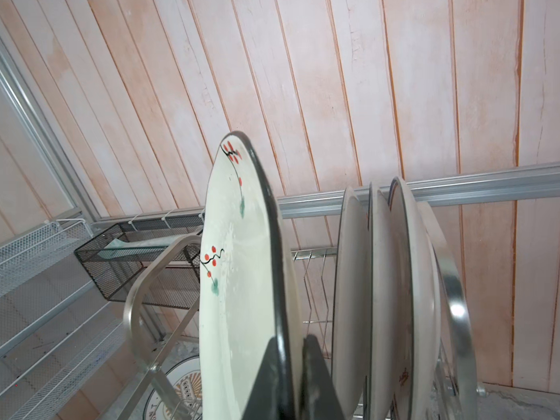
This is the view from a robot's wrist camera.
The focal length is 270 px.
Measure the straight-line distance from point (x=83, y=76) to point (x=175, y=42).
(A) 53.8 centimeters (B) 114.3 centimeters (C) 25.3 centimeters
C
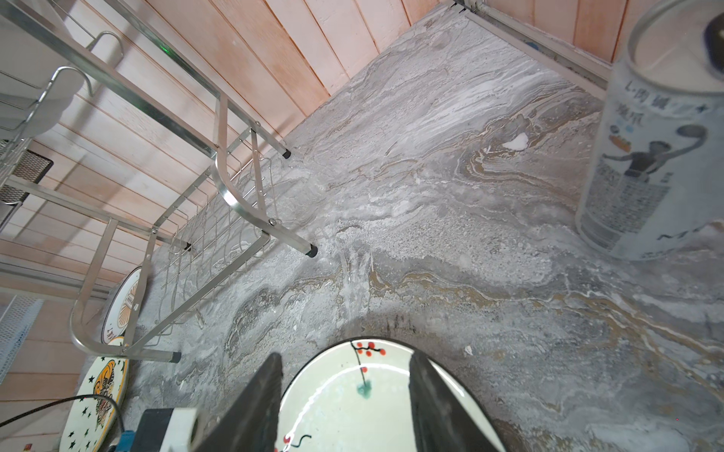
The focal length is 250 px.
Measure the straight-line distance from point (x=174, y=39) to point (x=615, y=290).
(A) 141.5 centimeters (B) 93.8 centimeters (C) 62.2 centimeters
C
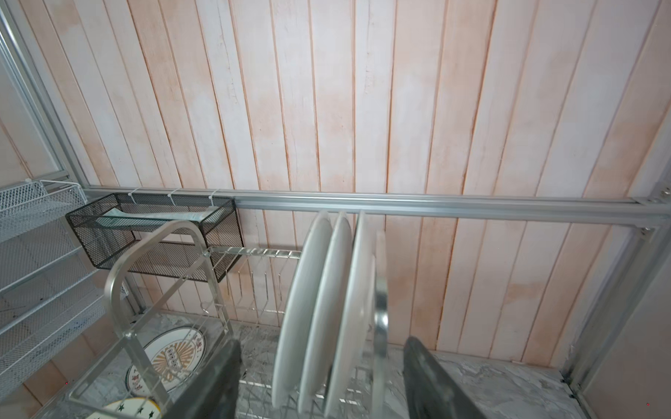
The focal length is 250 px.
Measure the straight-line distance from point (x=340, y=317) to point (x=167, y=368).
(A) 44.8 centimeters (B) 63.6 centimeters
B
